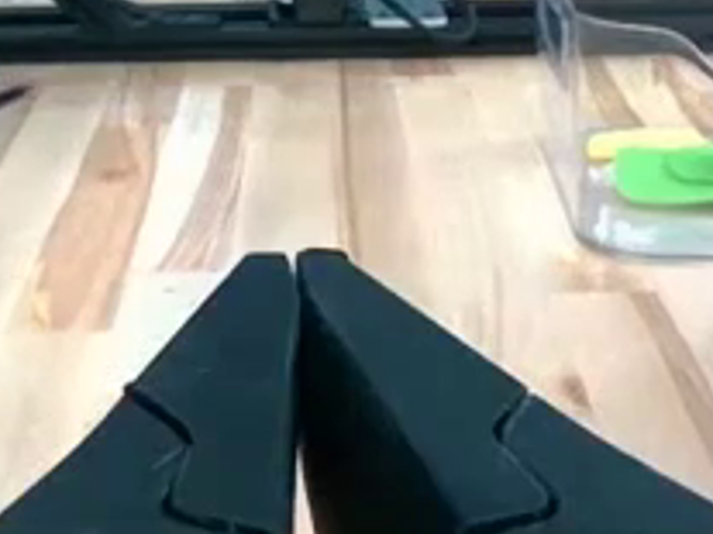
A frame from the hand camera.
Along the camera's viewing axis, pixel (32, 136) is 619 millimeters out.
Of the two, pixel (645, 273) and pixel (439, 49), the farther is pixel (439, 49).
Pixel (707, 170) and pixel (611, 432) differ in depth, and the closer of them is pixel (611, 432).
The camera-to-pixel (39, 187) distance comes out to 559 millimeters.
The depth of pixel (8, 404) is 402 millimeters.
